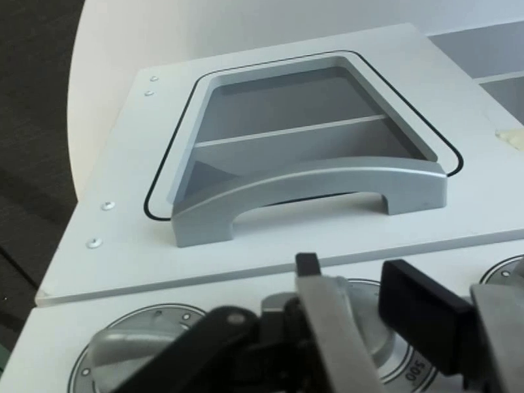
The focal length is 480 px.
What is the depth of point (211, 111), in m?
0.372
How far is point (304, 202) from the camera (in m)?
0.233
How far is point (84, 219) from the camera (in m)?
0.251
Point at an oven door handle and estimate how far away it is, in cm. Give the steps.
Location: (310, 184)
Opposite edges: (171, 216), (445, 174)
Size in the image = √((445 - 171)² + (216 - 174)²) = 277 px
Actual size ≈ 12.0 cm
Depth = focal length · actual size / size in the image = 480 · 12.0 / 277 = 20.8 cm
